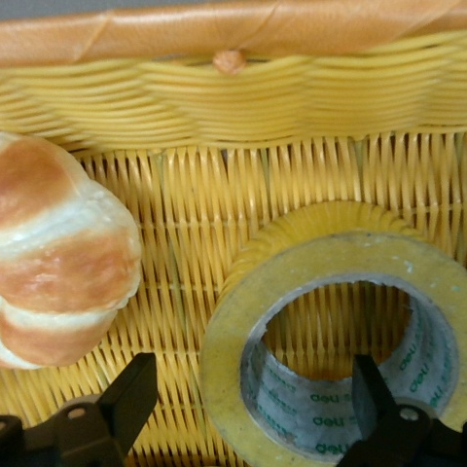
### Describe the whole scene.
A yellow woven basket with a tan rim holds a golden-brown and cream bread roll on the left and a yellowish roll of tape on the right. Two black gripper fingers reach in from the bottom of the view, one of them overlapping the opening of the tape roll.

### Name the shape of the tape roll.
a ring

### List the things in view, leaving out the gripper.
bread roll, roll of tape, woven basket

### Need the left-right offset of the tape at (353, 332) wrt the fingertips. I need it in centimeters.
4.8 centimeters right or so.

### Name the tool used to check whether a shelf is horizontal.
a spirit level

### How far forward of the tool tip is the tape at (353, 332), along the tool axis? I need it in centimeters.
About 2.5 centimeters.

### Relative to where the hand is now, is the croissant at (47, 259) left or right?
Left, that's it.

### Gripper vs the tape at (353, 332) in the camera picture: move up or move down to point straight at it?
Move up in the image.

